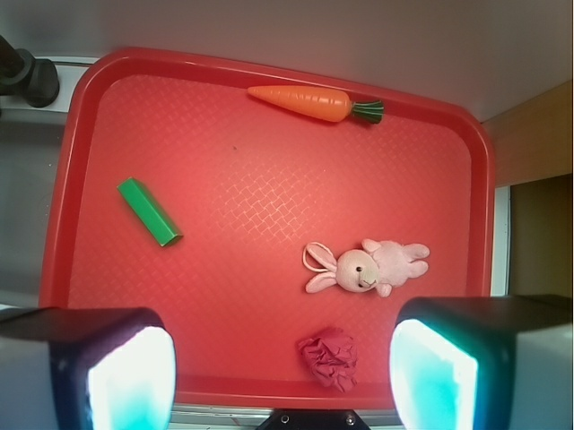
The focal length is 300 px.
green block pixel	(149, 211)
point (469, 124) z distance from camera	29.4cm
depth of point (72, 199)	25.0cm
